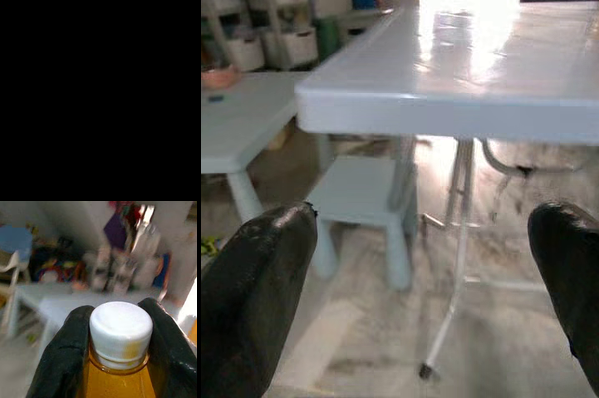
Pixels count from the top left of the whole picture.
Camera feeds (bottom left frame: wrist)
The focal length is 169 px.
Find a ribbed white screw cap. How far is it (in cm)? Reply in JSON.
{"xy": [121, 330], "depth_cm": 6.5}
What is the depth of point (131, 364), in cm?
7.0
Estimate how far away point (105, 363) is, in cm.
6.9
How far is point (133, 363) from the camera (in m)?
0.07
